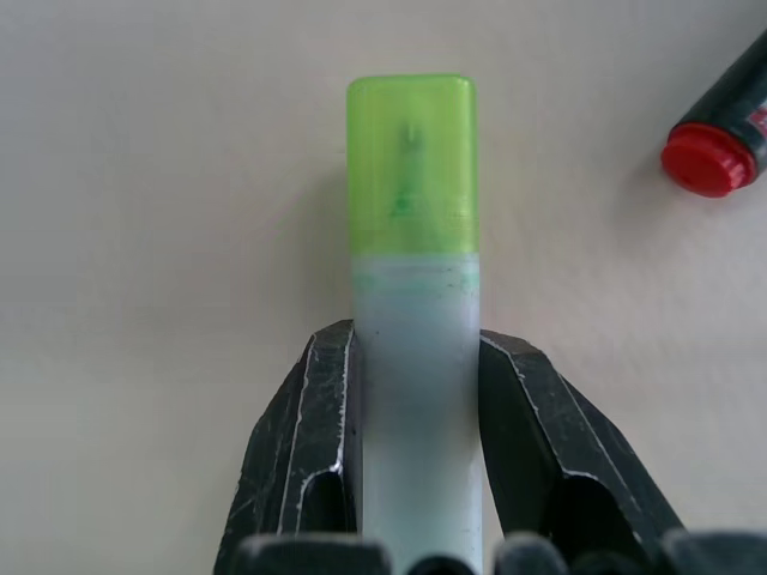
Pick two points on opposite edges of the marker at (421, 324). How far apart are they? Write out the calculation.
True span ≈ 2.3 cm
Endpoints: (355, 326), (478, 323)
Span in pixels = √((478 - 355)² + (326 - 323)²) = 123 px
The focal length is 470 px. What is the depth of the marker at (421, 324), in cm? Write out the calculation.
Depth = focal length × true span / span in pixels = 470 × 2.3 / 123 = 8.8 cm
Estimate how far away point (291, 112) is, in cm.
11.3
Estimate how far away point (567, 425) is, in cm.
6.4
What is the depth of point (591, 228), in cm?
10.9
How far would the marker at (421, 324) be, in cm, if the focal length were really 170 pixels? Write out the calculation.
Depth = focal length × true span / span in pixels = 170 × 2.3 / 123 = 3.2 cm
